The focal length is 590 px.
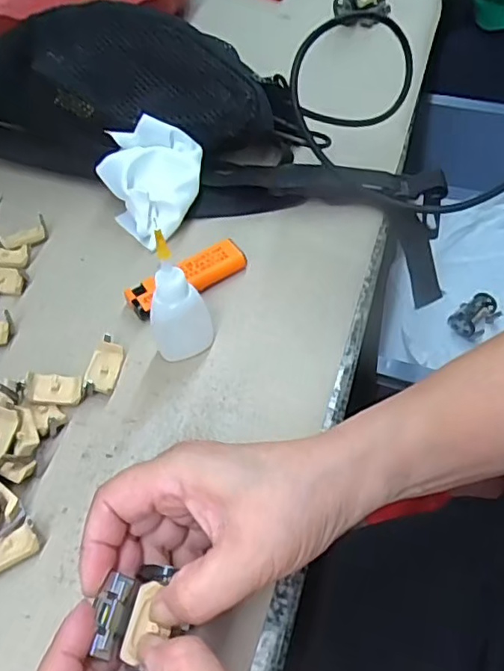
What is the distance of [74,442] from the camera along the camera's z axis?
326mm

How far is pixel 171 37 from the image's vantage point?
422mm

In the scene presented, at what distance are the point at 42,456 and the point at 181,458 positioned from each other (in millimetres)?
115

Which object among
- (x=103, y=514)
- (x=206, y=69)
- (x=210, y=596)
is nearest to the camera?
(x=210, y=596)

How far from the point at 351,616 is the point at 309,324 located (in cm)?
19.2

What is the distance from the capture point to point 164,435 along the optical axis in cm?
32.7

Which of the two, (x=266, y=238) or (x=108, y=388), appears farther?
(x=266, y=238)

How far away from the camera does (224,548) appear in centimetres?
23.0

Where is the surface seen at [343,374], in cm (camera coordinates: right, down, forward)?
(5.3, 2.3, 34.6)

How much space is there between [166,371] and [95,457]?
65 millimetres

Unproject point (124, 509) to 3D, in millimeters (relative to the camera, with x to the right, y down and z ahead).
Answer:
(-54, 73, 246)

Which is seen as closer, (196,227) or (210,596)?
(210,596)

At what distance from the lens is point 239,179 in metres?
0.424

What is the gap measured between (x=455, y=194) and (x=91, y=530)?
2.394 ft

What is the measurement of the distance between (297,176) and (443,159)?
0.454 meters

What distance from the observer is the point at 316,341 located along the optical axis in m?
0.363

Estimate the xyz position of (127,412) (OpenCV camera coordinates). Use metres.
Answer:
(-0.071, 0.044, 0.334)

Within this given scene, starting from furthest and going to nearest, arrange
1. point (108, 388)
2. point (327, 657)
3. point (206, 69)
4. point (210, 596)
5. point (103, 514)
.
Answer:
point (206, 69) > point (327, 657) > point (108, 388) > point (103, 514) > point (210, 596)

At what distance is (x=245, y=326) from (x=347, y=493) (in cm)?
15.0

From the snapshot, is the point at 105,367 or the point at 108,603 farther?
the point at 105,367

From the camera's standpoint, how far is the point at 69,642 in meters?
0.221

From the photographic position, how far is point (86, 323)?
378 mm

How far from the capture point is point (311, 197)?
422 millimetres
